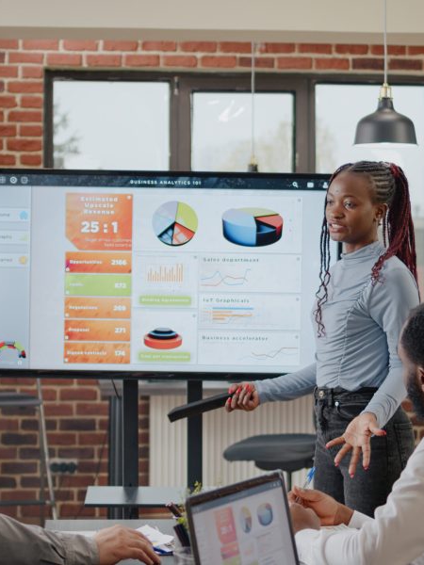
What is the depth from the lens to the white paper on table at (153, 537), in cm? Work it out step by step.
Opposite edges: (136, 529), (173, 547)
Physical size across the view: about 9.0 cm
Apparent size = sqrt((173 - 136)^2 + (547 - 529)^2) = 41 px
Focal length: about 980 px
Distance = focal length * physical size / apparent size = 980 * 9.0 / 41 = 215.1 cm
